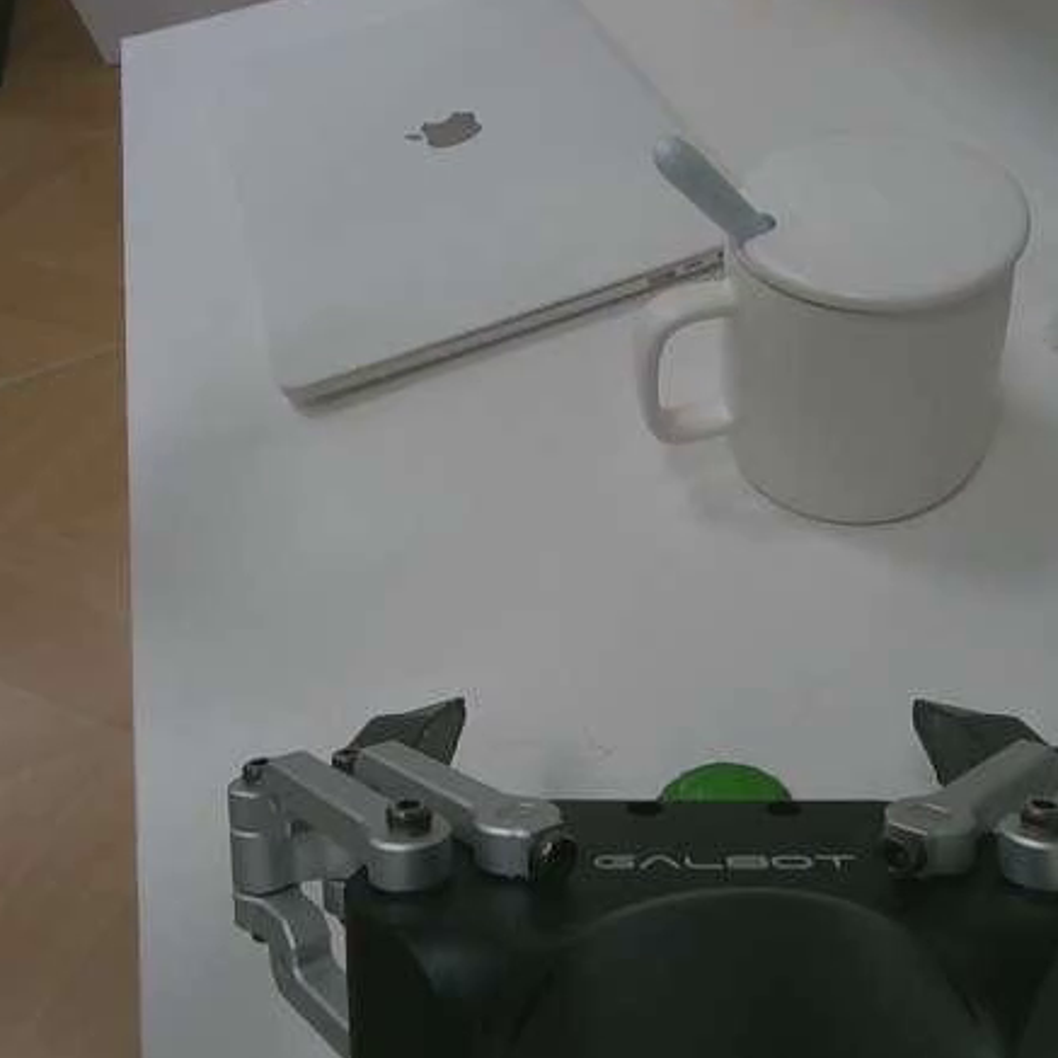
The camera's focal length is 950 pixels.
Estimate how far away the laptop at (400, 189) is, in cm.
46.3
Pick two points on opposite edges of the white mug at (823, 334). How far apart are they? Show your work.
True size: about 11.8 cm
Opposite edges: (794, 510), (857, 140)
Size in the image = sqrt((857 - 794)^2 + (510 - 140)^2) = 375 px
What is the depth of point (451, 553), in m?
0.328
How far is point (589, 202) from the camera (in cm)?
42.8
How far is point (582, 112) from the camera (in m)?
0.477
